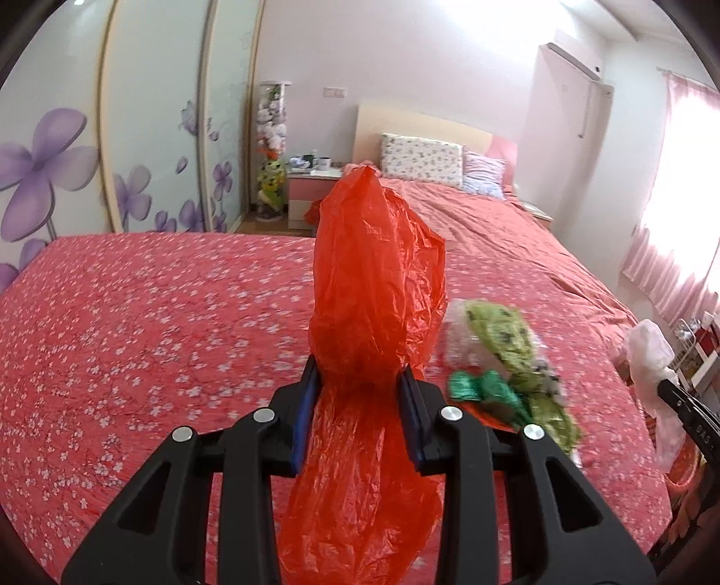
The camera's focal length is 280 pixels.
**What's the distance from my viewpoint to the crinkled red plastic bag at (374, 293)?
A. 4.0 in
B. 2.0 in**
A

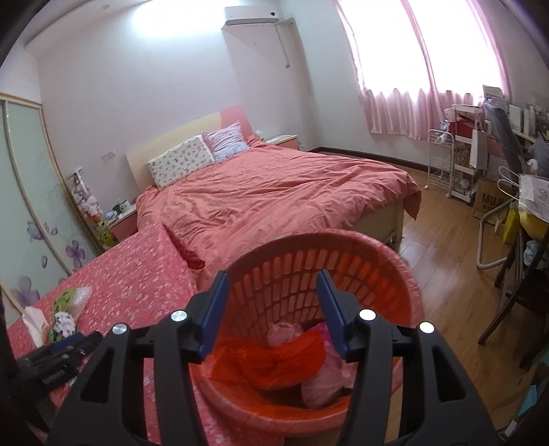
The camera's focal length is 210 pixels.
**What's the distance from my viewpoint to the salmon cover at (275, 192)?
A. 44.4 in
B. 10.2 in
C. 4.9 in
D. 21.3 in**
A

